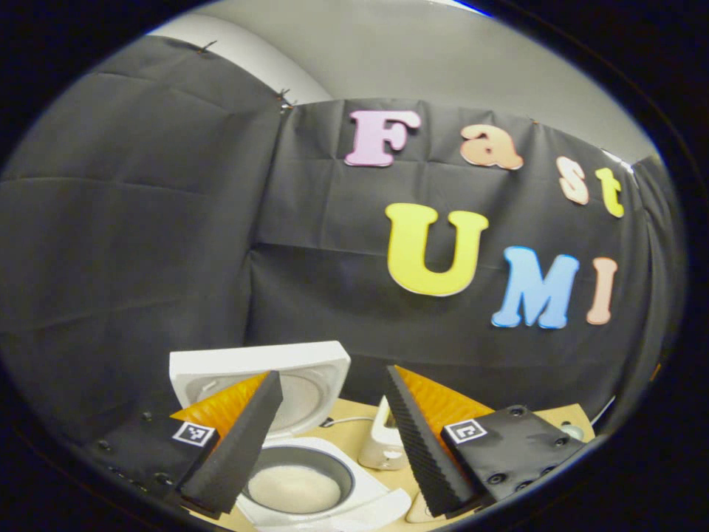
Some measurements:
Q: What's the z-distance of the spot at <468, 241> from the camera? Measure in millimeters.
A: That's 760 mm.
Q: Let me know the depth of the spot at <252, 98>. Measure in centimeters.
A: I'd say 72.9 cm.
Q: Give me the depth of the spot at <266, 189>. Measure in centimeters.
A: 91.7 cm.
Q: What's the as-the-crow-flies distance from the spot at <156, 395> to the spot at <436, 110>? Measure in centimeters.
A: roughly 165.9 cm
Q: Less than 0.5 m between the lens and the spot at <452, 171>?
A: No
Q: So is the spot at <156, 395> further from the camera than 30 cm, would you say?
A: Yes
